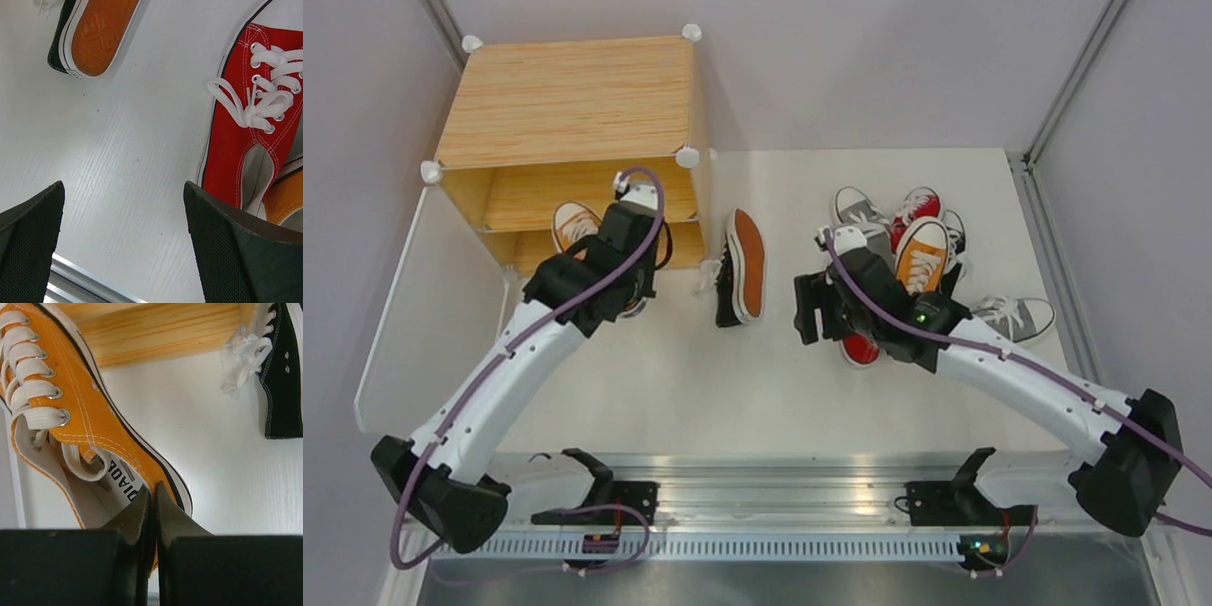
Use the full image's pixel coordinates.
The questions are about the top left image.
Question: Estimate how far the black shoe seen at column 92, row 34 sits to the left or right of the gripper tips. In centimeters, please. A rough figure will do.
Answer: left: 3 centimeters

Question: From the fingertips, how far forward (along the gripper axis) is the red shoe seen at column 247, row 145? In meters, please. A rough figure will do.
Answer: 0.09 meters

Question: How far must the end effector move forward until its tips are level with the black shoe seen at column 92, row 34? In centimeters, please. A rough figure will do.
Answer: 19 centimeters

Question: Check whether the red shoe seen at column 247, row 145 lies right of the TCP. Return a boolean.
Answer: true

